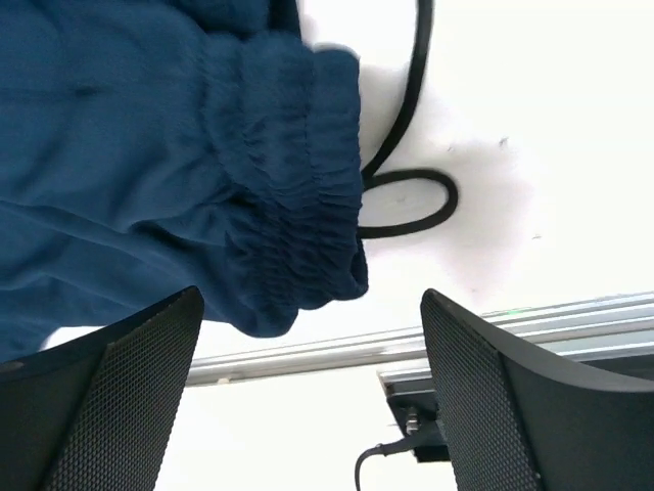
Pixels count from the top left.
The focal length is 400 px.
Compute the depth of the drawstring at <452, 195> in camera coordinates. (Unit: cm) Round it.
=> 20 centimetres
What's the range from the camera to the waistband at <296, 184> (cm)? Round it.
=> 14 centimetres
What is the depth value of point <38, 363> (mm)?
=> 79 millimetres
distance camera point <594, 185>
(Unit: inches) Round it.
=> 7 inches
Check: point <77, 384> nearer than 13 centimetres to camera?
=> Yes
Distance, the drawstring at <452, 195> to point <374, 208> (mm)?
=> 40 millimetres
